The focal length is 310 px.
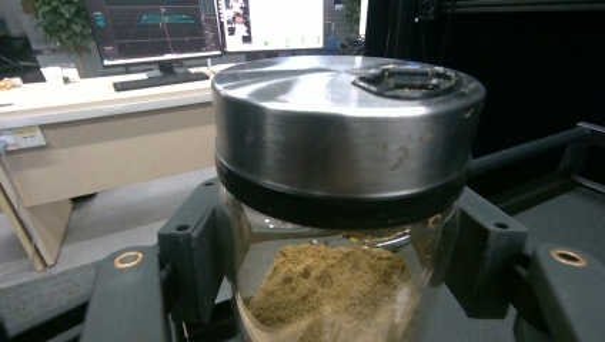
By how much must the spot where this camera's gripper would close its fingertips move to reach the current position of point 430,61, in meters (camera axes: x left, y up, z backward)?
(-0.499, 0.442, -1.111)

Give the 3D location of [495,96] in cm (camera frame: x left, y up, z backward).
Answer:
(-68.1, 26.4, -108.1)

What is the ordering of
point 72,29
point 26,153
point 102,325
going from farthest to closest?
point 72,29 → point 26,153 → point 102,325

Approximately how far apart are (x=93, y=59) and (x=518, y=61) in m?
3.30

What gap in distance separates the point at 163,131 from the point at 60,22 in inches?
87.46

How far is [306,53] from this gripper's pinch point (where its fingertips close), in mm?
1954

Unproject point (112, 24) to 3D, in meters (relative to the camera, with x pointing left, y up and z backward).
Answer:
(0.941, 0.727, -1.524)

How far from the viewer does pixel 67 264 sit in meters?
1.53

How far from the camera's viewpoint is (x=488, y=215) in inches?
2.94

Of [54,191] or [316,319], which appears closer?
[316,319]

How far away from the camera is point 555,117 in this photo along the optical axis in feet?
3.10

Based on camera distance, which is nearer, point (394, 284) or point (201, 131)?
point (394, 284)

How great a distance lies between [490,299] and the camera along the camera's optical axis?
0.07m

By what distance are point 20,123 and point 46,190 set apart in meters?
0.29

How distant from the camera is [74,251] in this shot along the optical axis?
5.287 feet

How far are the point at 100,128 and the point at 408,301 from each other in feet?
4.83

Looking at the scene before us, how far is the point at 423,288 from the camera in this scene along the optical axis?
2.73 inches

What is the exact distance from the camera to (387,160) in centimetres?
5.2

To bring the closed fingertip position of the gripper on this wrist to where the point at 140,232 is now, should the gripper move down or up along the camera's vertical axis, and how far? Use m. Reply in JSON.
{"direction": "down", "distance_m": 0.339}

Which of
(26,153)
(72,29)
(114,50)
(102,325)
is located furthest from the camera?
(72,29)

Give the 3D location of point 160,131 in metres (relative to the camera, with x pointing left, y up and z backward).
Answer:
(0.616, 0.173, -1.347)

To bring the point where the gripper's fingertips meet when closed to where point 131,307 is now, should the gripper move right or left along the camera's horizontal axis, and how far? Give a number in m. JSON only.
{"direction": "left", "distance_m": 0.039}

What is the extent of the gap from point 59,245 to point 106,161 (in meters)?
0.69

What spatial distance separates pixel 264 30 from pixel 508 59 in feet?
4.27

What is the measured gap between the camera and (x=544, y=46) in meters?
0.93

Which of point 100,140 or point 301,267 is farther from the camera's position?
point 100,140

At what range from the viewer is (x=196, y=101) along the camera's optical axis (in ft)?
4.43
